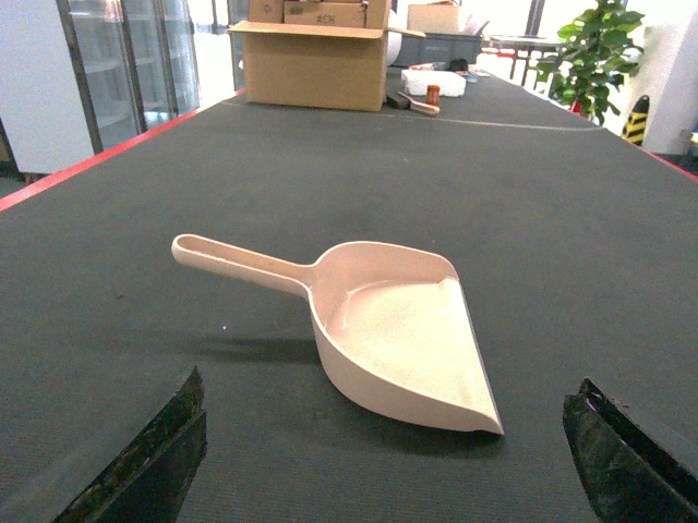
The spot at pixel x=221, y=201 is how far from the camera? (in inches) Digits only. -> 28.6
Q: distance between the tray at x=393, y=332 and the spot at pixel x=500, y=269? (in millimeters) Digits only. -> 208
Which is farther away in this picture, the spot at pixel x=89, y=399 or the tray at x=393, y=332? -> tray at x=393, y=332
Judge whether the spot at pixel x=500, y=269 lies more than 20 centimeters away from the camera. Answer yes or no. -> Yes
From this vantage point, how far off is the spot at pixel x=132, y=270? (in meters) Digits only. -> 0.520
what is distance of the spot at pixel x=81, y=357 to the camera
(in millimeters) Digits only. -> 390
